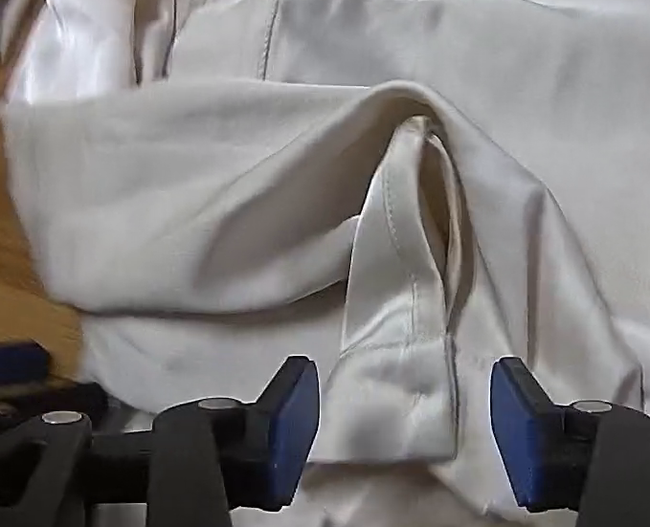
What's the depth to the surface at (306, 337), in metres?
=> That's 0.212 m.
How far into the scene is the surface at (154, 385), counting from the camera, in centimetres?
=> 24.1 cm, roughly.
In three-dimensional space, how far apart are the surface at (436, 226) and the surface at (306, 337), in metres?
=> Roughly 0.054 m in a straight line.
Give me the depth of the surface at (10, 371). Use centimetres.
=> Depth: 26.2 cm.
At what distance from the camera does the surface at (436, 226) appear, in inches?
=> Maybe 7.3 in.
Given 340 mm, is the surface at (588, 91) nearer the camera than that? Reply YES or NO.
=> YES.
